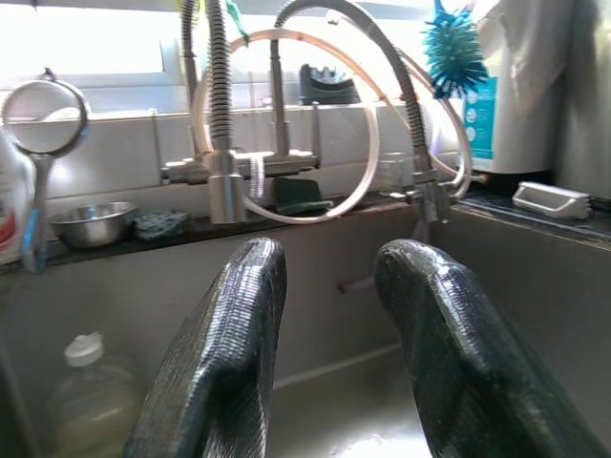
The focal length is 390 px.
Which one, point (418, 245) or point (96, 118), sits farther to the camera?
point (96, 118)

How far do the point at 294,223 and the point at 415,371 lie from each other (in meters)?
0.374

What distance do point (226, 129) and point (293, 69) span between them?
1.121ft

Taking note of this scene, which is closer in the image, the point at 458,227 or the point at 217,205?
the point at 217,205

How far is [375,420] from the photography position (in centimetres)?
46.6

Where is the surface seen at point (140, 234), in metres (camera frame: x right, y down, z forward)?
(-0.178, 0.005, 0.406)

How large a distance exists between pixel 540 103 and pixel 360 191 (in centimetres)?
23.8

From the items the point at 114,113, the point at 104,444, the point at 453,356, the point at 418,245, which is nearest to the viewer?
the point at 453,356

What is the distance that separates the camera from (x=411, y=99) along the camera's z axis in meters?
0.376

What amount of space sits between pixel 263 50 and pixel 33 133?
26.3cm

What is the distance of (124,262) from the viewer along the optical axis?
404mm

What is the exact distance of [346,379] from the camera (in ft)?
1.756

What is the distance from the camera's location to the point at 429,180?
0.386m

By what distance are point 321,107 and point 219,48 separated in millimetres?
267

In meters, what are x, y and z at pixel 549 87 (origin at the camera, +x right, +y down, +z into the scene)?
(0.286, -0.169, 0.448)

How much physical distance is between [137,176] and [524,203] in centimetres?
44.0

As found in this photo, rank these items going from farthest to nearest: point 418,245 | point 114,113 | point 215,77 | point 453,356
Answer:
point 114,113, point 215,77, point 418,245, point 453,356

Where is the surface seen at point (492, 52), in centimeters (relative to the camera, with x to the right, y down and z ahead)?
(23.1, -22.1, 47.4)

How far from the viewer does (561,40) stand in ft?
1.441

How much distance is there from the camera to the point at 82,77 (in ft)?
1.579

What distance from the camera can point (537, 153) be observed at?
0.479m

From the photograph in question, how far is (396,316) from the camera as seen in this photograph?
92 millimetres

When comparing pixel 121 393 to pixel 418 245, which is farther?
pixel 121 393
